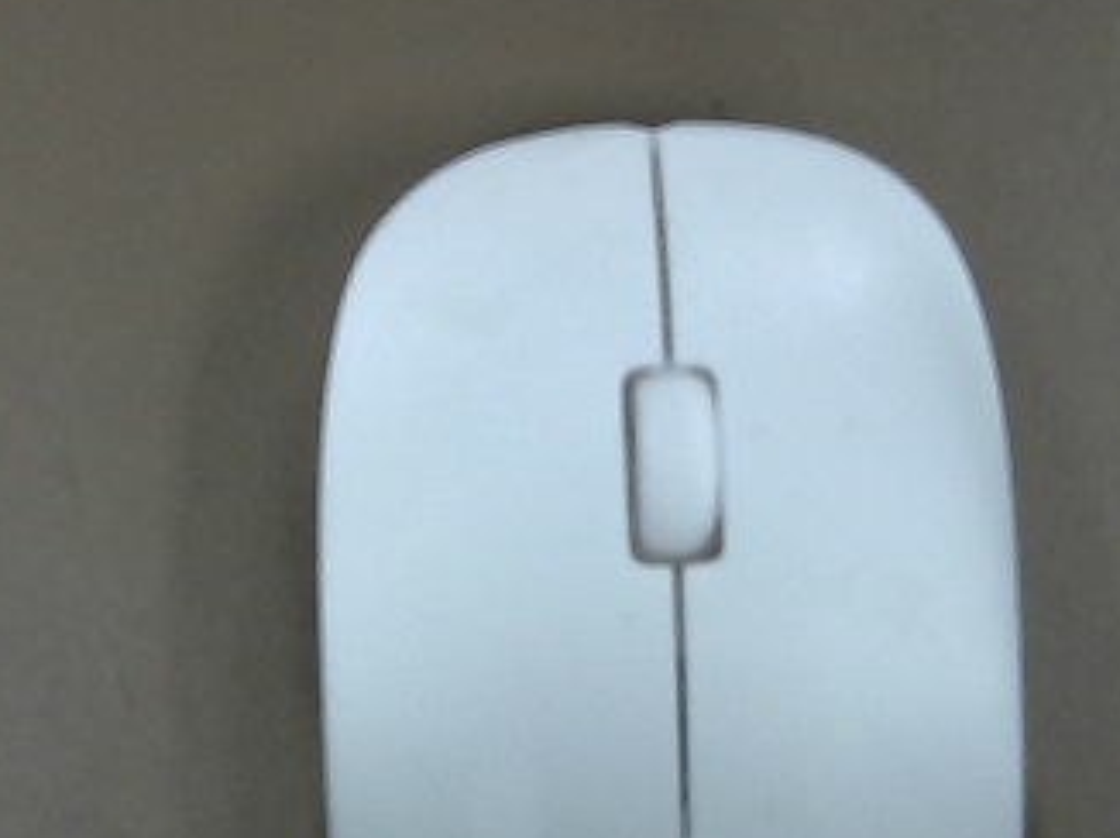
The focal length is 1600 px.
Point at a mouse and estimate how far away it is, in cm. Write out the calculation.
Position in the image: (671, 561)
Endpoints: (324, 705), (1018, 688)
Span in the image = √((1018 - 324)² + (705 - 688)²) = 694 px
Actual span ≈ 6.2 cm
Depth = focal length × actual span / span in the image = 1600 × 6.2 / 694 = 14.3 cm
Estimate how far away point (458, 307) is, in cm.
13.8
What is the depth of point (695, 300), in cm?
13.8
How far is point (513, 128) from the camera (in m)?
0.147
